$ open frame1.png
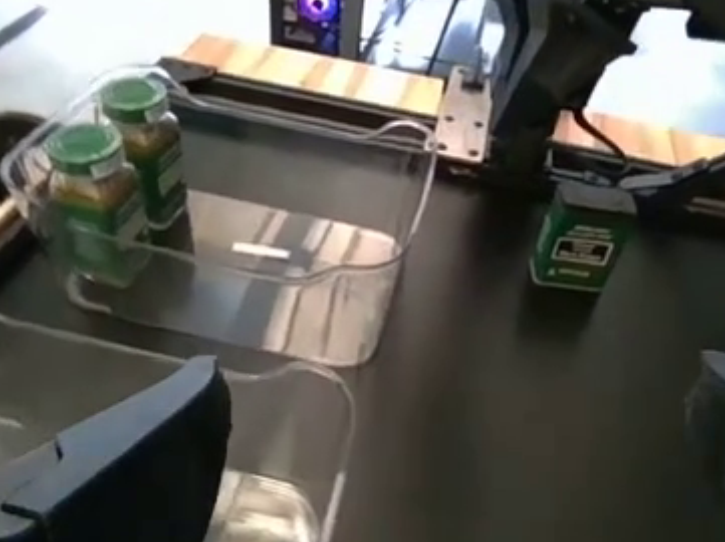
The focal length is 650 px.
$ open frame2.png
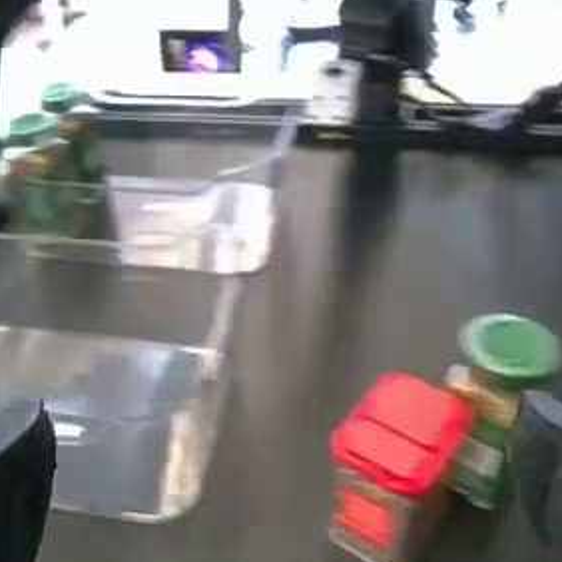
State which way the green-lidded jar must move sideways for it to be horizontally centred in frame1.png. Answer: right
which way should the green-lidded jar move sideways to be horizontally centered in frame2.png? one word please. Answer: left
